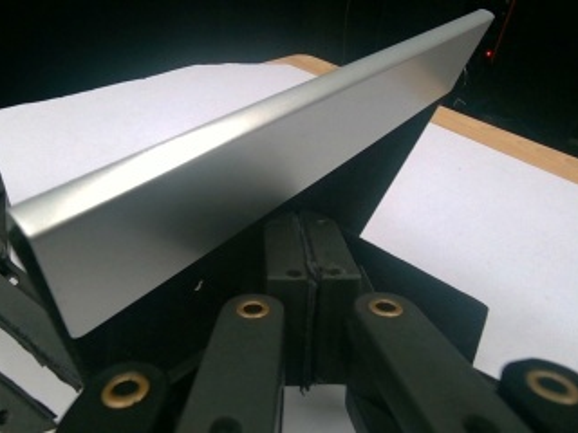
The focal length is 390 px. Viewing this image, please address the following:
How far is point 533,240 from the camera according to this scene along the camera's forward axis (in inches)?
11.18

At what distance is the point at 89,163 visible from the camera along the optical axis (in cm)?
32.0

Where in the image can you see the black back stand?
[441,316]

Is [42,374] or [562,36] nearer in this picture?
[42,374]

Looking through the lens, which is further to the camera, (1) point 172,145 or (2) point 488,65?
(2) point 488,65

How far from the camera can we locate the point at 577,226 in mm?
300

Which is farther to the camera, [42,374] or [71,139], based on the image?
[71,139]

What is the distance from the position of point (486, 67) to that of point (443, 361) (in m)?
1.954

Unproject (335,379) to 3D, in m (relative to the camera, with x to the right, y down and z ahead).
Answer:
(0.010, 0.034, 0.083)

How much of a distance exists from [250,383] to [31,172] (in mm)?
328

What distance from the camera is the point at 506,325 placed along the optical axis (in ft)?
0.744

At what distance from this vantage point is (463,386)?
0.173ft

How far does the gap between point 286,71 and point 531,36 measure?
1452mm

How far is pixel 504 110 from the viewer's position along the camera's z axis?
5.431 ft

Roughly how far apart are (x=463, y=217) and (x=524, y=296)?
7.5 cm

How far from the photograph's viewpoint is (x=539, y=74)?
1.506 m

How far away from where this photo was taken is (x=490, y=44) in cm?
170.8

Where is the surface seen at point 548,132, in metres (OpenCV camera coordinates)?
(0.941, -0.306, 1.486)
